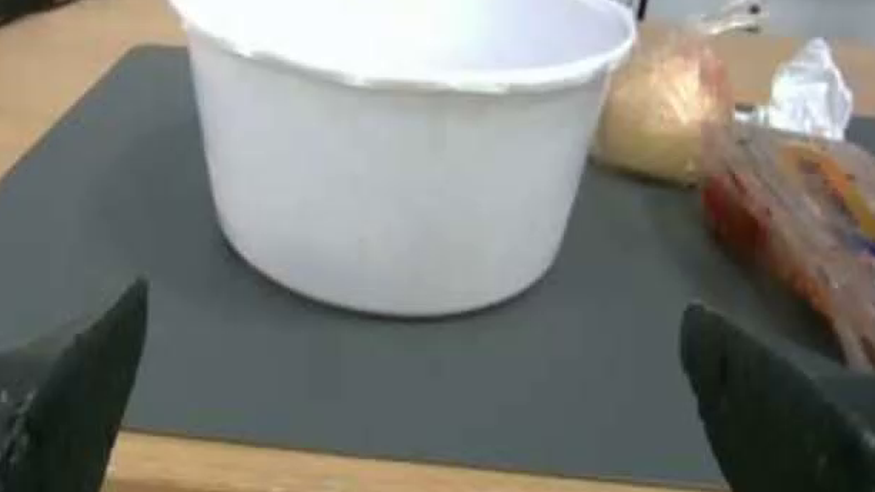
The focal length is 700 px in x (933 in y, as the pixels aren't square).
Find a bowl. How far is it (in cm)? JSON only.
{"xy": [401, 123], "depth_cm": 27.9}
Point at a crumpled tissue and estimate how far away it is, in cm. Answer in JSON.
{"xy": [812, 91], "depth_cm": 53.4}
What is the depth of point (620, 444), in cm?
27.9
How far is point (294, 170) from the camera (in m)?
0.300
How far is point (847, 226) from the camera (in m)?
0.332
